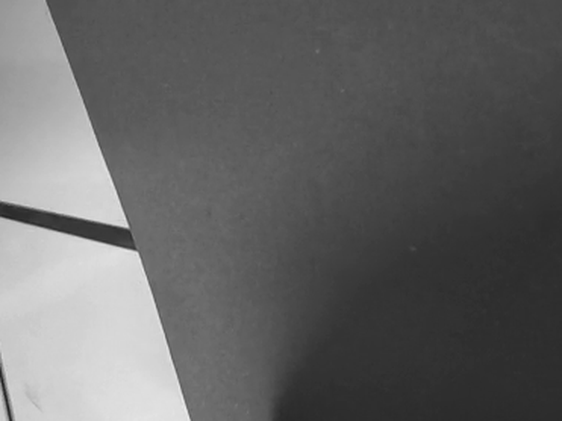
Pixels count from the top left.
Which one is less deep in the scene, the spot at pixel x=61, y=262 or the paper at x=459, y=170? paper at x=459, y=170
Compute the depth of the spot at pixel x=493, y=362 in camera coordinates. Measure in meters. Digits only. 0.067
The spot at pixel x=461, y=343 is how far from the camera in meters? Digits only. 0.068
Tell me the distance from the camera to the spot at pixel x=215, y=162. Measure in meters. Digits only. 0.086
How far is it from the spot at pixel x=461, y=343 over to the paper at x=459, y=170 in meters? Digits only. 0.020
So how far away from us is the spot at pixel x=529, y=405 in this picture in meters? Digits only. 0.065
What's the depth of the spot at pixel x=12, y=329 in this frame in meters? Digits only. 0.146
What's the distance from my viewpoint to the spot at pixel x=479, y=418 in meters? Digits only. 0.069
